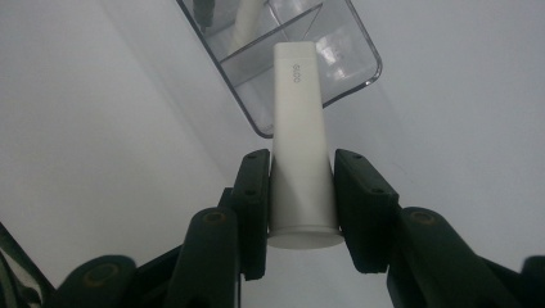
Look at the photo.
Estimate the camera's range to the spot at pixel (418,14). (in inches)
Close to 8.6 in.
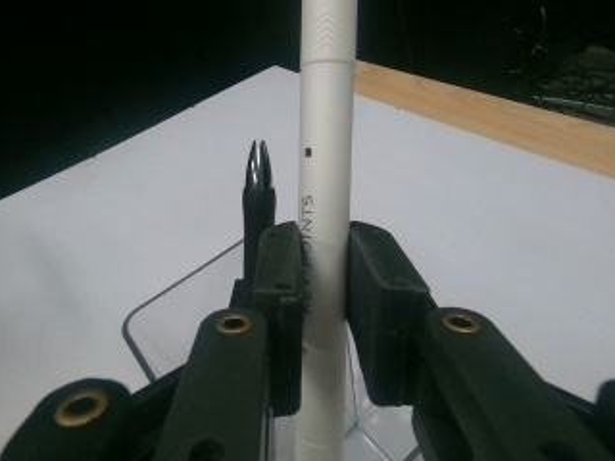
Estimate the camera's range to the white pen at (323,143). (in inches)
Close to 3.2 in.
